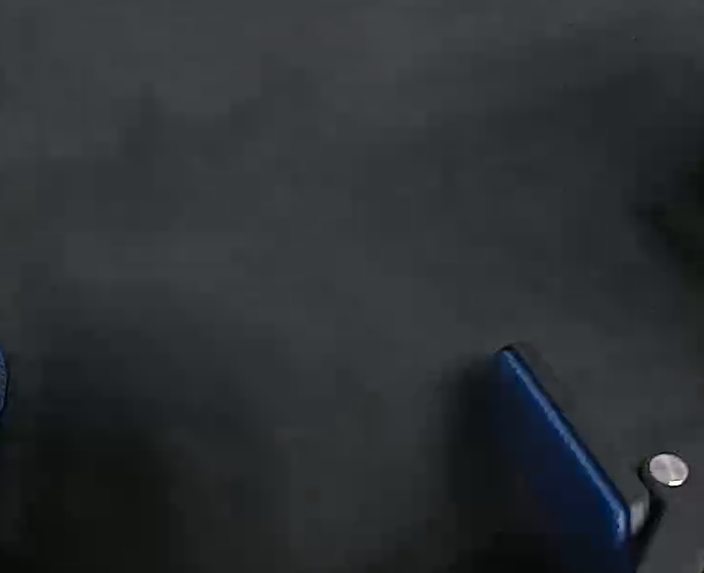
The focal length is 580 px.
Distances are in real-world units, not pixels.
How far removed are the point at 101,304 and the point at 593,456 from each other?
4.13 inches

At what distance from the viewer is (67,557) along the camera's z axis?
3.90 inches

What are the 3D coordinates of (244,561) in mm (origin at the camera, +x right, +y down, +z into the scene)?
(-19, 57, 108)

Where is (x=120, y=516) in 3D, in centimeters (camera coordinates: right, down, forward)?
(-4.4, 4.9, 10.6)

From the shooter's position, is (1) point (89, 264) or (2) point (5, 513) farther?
(1) point (89, 264)

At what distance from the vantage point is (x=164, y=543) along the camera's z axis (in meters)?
0.106

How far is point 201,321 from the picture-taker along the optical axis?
127 mm

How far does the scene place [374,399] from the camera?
0.417 feet

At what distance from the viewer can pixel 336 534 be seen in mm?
113

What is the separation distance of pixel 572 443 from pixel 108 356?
95mm

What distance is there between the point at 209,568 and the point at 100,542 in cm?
2.2

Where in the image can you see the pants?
(214, 151)

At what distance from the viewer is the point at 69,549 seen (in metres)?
0.100

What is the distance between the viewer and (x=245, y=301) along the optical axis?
13.1cm

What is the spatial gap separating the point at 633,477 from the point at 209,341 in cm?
9.0

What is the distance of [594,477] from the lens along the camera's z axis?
0.083 metres
